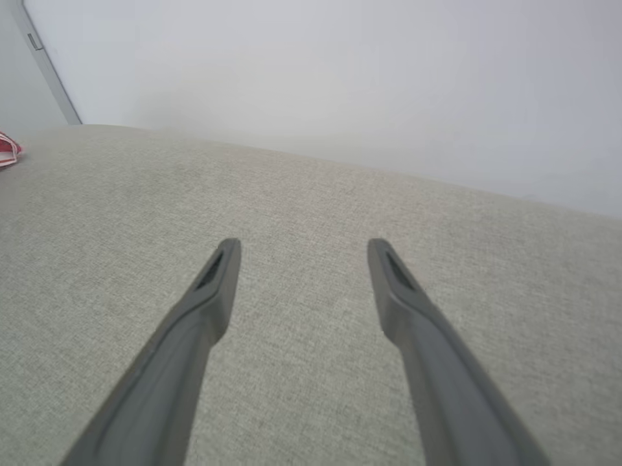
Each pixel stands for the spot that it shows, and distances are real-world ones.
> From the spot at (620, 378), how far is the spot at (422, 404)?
Approximately 17.3 cm
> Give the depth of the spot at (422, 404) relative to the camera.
Approximately 6.7 cm
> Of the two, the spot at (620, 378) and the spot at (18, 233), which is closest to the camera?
The spot at (620, 378)
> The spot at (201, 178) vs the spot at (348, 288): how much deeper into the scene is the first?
Approximately 12.0 cm
